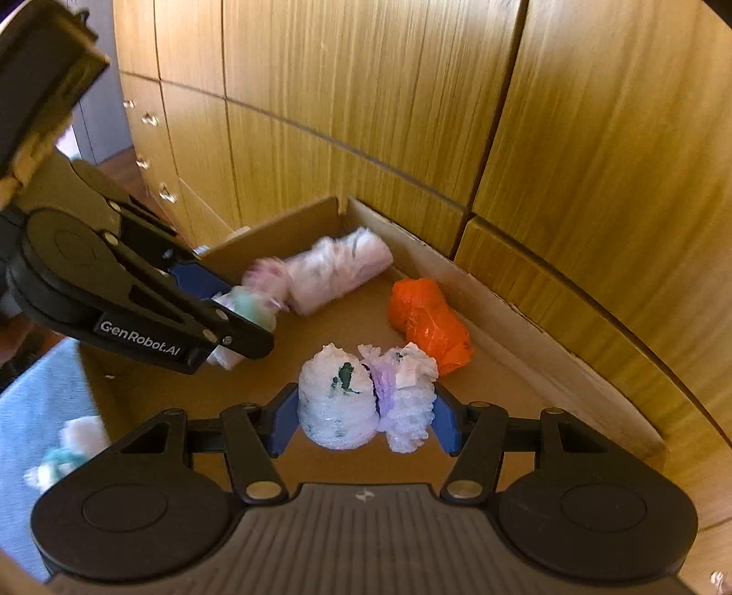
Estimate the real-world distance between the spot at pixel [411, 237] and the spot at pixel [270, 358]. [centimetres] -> 10.3
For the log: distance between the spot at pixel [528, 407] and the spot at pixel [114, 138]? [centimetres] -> 261.5
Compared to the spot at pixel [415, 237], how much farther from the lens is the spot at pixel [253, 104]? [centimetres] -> 7.5
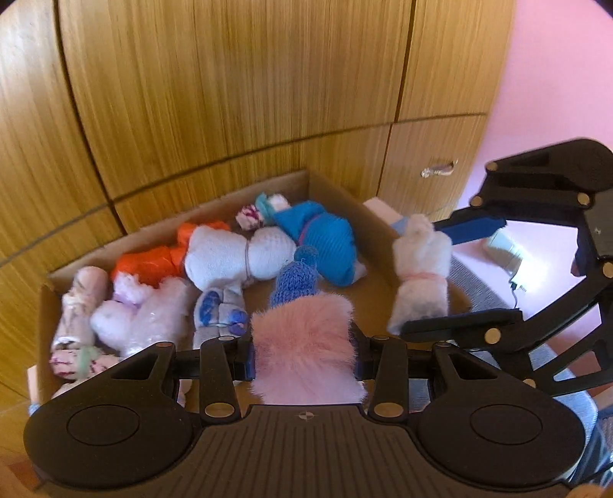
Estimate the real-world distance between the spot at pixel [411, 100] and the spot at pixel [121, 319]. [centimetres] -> 38.2
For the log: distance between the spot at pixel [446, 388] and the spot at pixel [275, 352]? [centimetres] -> 7.3
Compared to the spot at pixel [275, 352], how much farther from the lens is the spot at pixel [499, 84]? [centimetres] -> 27.7
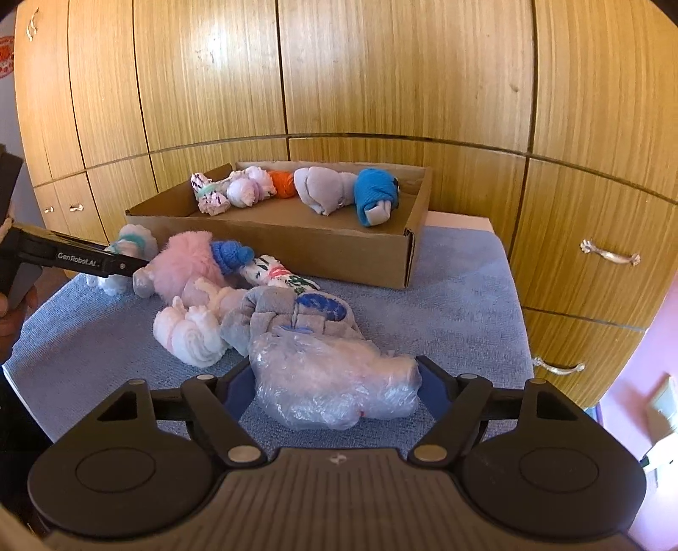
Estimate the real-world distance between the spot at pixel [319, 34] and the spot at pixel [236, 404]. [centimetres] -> 39.3
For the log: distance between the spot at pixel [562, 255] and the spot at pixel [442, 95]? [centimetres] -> 25.5
